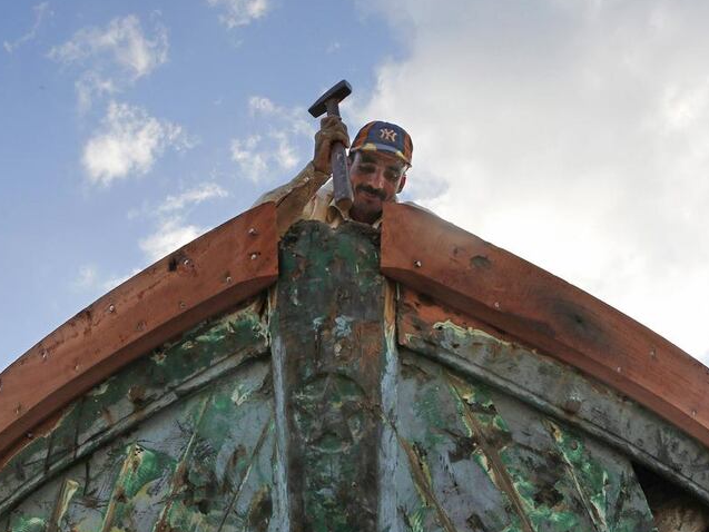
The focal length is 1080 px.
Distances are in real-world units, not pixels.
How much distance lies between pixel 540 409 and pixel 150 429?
1111mm

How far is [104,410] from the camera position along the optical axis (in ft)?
10.3

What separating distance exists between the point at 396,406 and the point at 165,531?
0.72 m

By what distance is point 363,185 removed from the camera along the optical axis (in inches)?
179

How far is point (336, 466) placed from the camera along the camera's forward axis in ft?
8.64

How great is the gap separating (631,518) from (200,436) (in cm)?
121

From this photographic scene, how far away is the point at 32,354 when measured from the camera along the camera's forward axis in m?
3.30

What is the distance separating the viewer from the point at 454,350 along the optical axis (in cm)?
296

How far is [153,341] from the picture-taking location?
3082 mm

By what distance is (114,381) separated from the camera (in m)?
3.16

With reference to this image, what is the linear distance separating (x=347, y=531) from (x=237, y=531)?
40 cm

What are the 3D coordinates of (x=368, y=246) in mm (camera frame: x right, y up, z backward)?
(39, 53, -2930)

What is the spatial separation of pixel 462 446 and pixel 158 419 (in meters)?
0.88

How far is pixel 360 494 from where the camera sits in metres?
2.61

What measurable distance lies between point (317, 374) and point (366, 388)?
0.13 meters

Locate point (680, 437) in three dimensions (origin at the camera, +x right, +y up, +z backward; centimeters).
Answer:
(94, -50, -309)

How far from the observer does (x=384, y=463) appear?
8.81 feet

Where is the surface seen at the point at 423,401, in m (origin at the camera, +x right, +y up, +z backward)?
(0.19, -0.37, -2.91)

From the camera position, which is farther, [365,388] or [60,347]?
[60,347]
